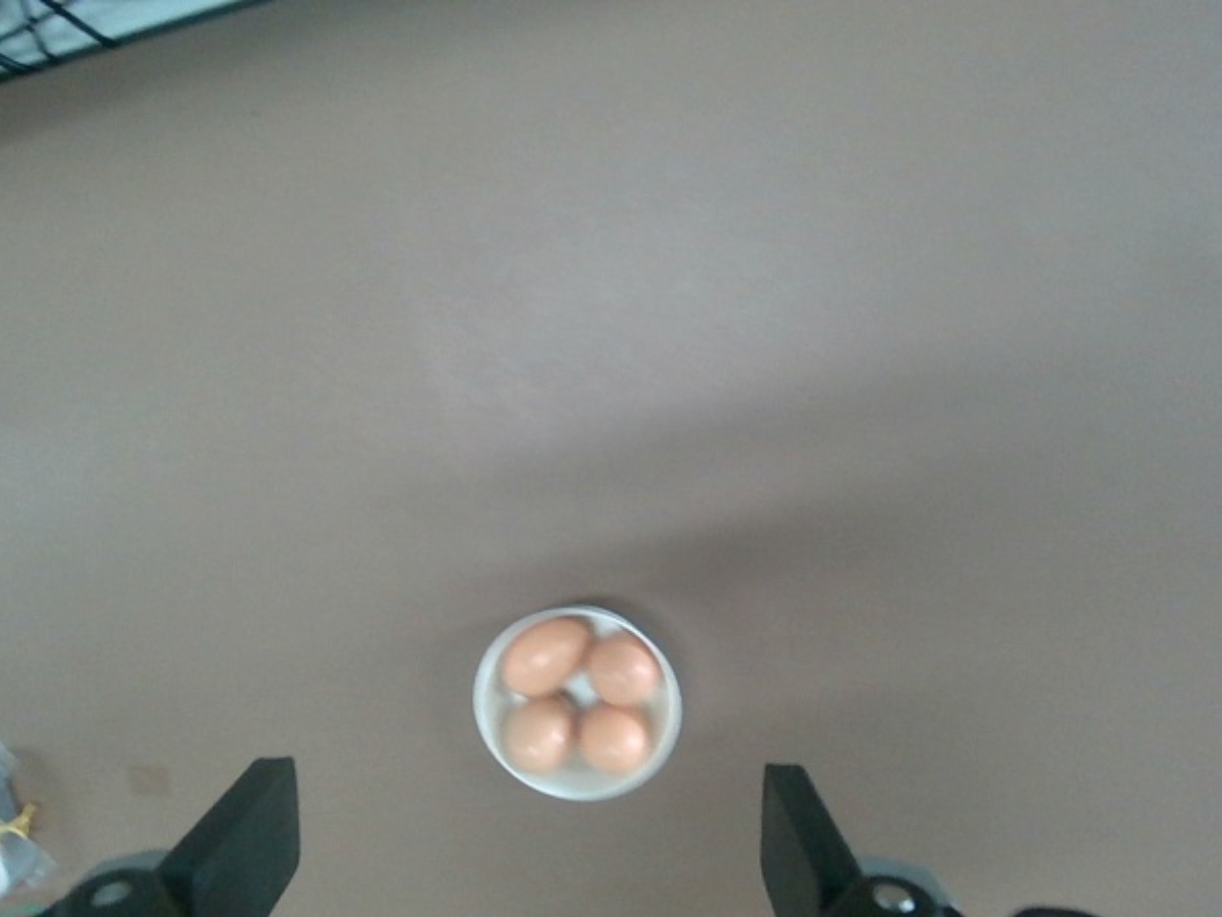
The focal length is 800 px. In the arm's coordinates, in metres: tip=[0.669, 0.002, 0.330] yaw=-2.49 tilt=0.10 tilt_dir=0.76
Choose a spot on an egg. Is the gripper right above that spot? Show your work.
Egg: pixel (547, 653)
Going straight down, the gripper lands at: (620, 522)
Error right in the image ≈ -0.041 m
Error up in the image ≈ -0.072 m
Image right, in the arm's axes = (cos(yaw), sin(yaw)) = (cos(-2.49), sin(-2.49)) = (-0.795, -0.606)
Image up, in the arm's axes = (-sin(yaw), cos(yaw)) = (0.606, -0.795)
Move = error right · image right + error up · image up = -0.041 · (-0.795, -0.606) + (-0.072) · (0.606, -0.795) = (-0.011, 0.082) m
Target = tip + move = (0.669, 0.002) + (-0.011, 0.082) = (0.658, 0.084) m
Length of the move = √((-0.011)² + 0.082²) = 0.083 m
Lined up (within 0.02 m)? 0.083 ≥ 0.02, so no
